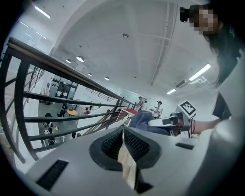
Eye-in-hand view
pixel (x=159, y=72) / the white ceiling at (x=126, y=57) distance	2.45 m.
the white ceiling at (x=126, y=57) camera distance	3.32 m.
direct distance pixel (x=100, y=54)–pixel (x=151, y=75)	4.24 m.
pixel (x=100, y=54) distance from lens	3.51 m.
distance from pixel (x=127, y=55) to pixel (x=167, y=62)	2.40 m.
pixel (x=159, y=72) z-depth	3.41 m.
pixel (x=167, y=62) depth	2.34 m.
